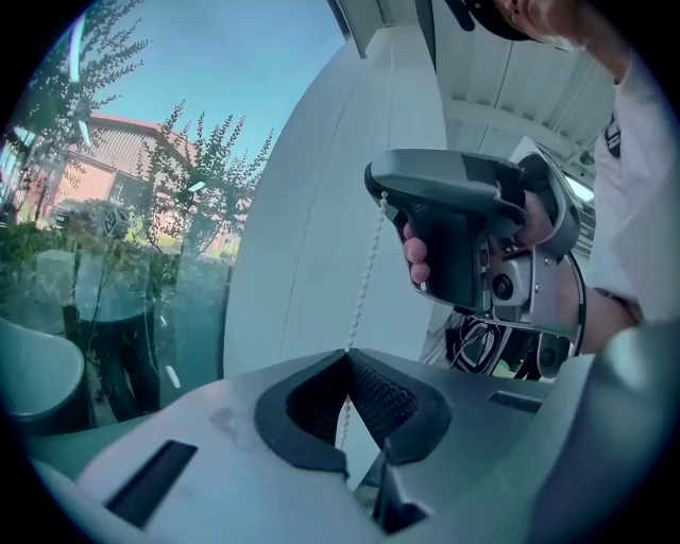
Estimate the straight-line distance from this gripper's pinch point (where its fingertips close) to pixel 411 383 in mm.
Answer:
56

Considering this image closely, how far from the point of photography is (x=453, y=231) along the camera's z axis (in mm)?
101

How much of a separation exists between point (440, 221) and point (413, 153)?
52 millimetres

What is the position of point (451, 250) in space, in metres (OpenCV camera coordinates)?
(0.079, -0.015, 0.104)

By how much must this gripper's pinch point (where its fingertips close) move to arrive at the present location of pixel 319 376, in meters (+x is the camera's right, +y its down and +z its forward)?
(-0.020, 0.001, -0.037)

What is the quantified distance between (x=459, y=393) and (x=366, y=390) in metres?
0.052

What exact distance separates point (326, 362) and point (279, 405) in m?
0.040

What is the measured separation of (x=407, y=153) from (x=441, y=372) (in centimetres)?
11.6

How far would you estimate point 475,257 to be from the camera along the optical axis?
99 mm

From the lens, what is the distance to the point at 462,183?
0.066 meters

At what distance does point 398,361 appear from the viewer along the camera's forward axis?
0.079 m

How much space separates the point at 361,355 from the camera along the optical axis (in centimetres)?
9.1

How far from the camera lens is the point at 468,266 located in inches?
4.02

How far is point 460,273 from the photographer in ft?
0.344

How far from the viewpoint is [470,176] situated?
6.4 cm

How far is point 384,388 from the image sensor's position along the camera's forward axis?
6.7 cm

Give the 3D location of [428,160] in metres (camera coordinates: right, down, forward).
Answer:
(0.046, -0.059, 0.070)

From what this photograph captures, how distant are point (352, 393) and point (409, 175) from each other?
0.458 feet

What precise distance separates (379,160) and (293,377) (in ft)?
0.406

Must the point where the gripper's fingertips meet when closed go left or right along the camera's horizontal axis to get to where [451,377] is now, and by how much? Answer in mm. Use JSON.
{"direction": "right", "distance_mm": 42}

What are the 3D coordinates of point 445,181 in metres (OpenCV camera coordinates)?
(0.053, -0.046, 0.068)
